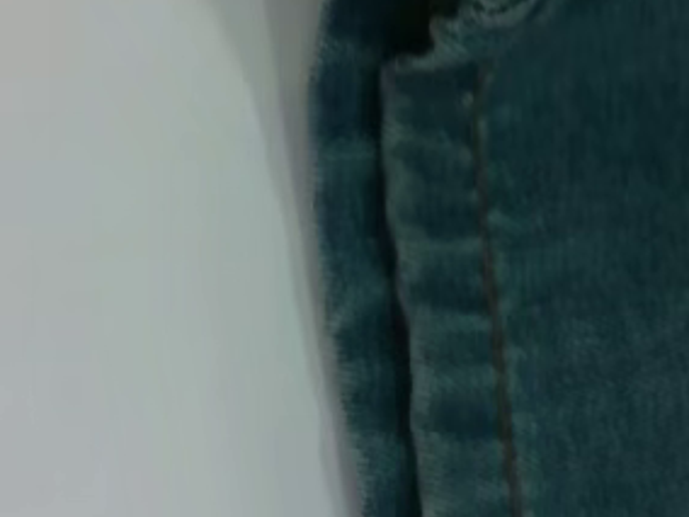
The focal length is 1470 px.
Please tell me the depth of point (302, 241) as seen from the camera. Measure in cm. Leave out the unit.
20.0

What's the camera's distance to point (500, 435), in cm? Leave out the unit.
20.5

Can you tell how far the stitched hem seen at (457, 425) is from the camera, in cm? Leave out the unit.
20.2

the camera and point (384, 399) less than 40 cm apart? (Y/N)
Y

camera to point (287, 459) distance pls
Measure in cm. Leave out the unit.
19.2

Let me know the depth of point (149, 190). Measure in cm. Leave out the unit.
19.2

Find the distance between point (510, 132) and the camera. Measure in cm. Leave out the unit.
21.4

